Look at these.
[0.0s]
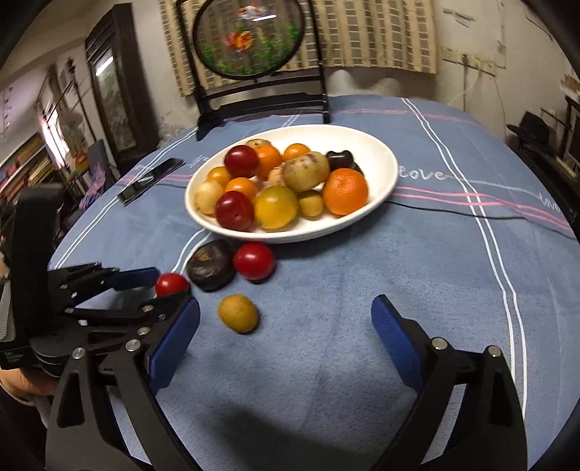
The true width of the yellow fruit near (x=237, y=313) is 1.2 in.
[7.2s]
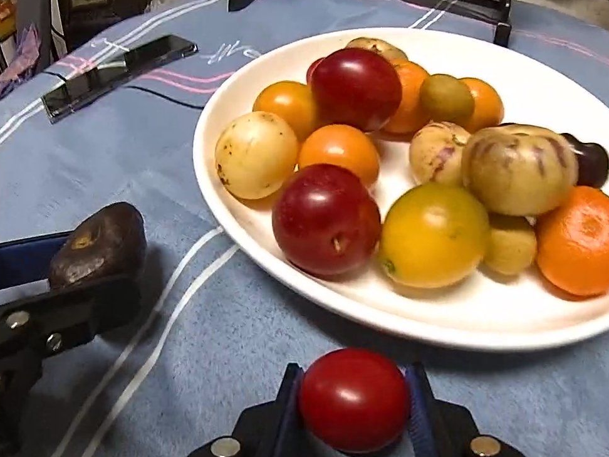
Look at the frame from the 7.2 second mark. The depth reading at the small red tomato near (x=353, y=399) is 3.9 in.
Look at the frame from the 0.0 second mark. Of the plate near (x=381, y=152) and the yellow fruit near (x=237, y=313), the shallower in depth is the yellow fruit.
